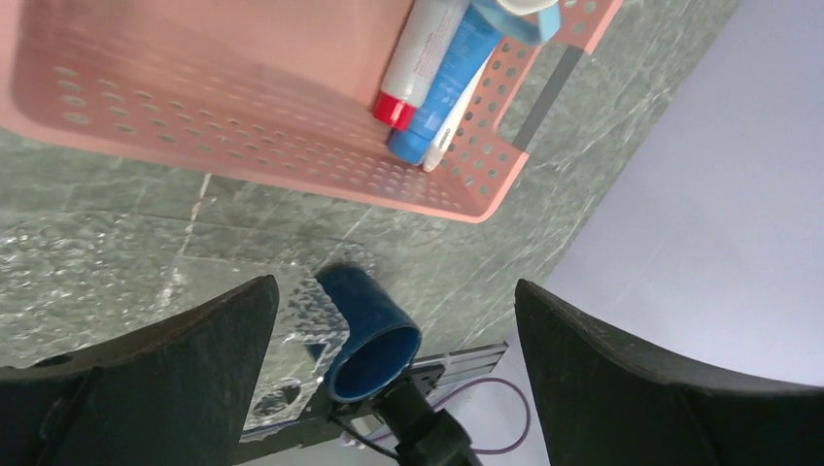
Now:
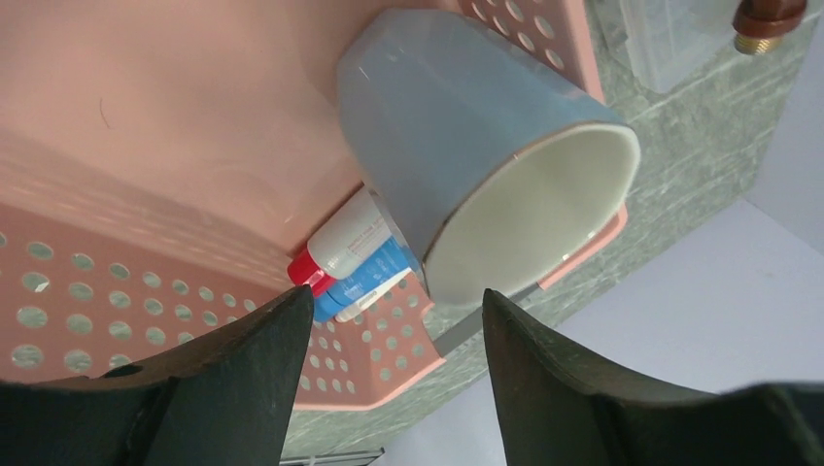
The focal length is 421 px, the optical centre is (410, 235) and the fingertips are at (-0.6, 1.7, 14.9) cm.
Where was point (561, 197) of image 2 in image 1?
out of view
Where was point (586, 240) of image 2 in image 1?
out of view
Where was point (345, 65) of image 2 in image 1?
out of view
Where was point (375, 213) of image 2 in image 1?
[427, 31]
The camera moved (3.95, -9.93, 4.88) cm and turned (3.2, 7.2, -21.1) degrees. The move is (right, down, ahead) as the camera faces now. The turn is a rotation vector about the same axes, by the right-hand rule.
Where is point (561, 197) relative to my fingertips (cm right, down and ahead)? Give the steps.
In image 1: out of view, so can't triangulate
Depth ≈ 16.4 cm
Right of the camera = (x - centre x) · depth / focal length = (561 - 410) · 16.4 / 421 = 5.9 cm
Down from the camera = (y - centre y) · depth / focal length = (197 - 235) · 16.4 / 421 = -1.5 cm
Offset = (right, down, depth) - fingertips = (5.9, -1.5, 16.4) - (-0.6, 1.7, 14.9) = (6.5, -3.2, 1.5) cm
Between the fingers? no
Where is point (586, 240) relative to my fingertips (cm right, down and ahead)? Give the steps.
In image 1: out of view, so can't triangulate
Depth ≈ 16.5 cm
Right of the camera = (x - centre x) · depth / focal length = (586 - 410) · 16.5 / 421 = 6.9 cm
Down from the camera = (y - centre y) · depth / focal length = (240 - 235) · 16.5 / 421 = 0.2 cm
Offset = (right, down, depth) - fingertips = (6.9, 0.2, 16.5) - (-0.6, 1.7, 14.9) = (7.5, -1.5, 1.6) cm
Between the fingers? no
